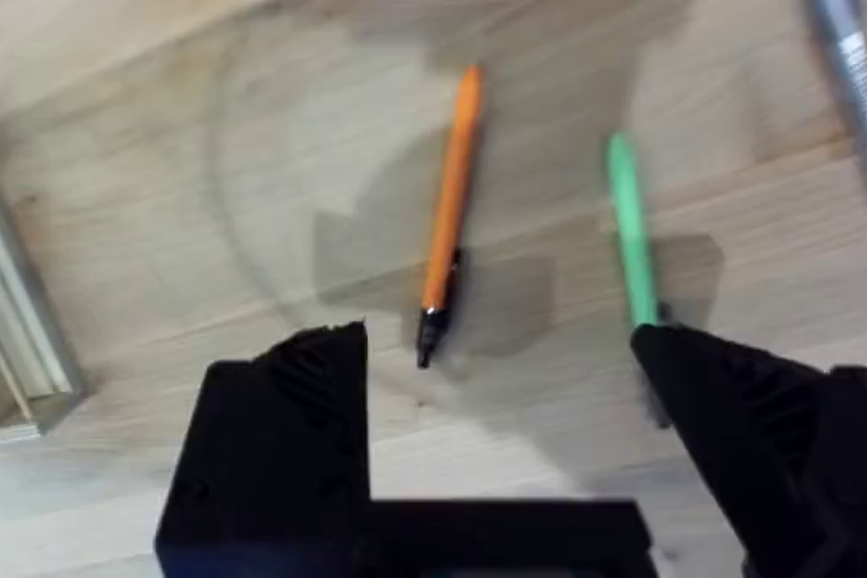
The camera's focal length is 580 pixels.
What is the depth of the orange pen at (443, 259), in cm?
27.2
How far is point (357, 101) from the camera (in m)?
0.267
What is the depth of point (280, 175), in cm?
28.4
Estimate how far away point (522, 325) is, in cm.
28.8
